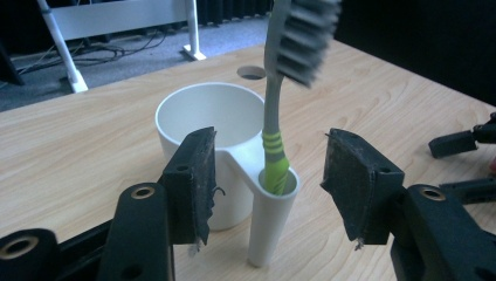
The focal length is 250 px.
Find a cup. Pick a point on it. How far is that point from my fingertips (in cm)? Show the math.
Where the fingertips would meet: at (269, 157), depth ~ 11.4 cm
Cup: at (221, 105), depth ~ 20.7 cm
Ahead = object depth - fingertip depth = 20.7 - 11.4 = 9.3 cm
Right of the fingertips ~ -3.1 cm
Down from the fingertips ~ -3.6 cm
Total distance = sqrt(ahead**2 + right**2 + down**2) = sqrt(9.3**2 + (-3.1)**2 + (-3.6)**2) = 10.4 cm
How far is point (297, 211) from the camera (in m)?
0.23
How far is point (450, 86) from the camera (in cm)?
108.6
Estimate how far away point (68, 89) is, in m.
1.43
